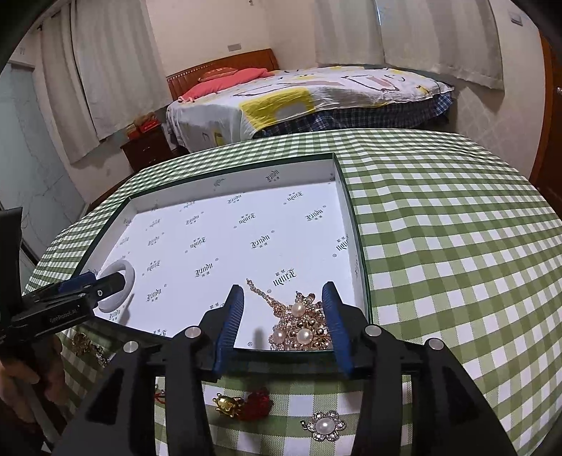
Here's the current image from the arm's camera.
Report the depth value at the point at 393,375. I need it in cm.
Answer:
around 5.0 centimeters
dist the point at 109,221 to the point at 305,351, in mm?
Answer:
around 327 millimeters
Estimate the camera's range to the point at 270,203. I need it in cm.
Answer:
around 24.4 centimeters
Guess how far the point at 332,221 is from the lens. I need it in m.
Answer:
around 0.203 meters
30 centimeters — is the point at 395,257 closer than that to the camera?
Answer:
yes
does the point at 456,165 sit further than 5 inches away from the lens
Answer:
yes
